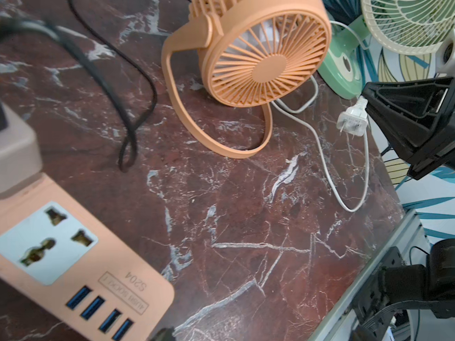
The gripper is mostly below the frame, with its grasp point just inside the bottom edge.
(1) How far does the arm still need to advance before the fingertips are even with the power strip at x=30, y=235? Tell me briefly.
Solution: Looks like 46 mm.
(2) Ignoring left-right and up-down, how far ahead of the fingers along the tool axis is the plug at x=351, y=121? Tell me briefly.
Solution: Looks like 193 mm.
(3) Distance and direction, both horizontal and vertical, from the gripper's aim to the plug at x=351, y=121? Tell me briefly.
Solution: 95 mm right and 51 mm up, then it's aligned.
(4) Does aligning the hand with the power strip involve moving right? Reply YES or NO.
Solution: NO
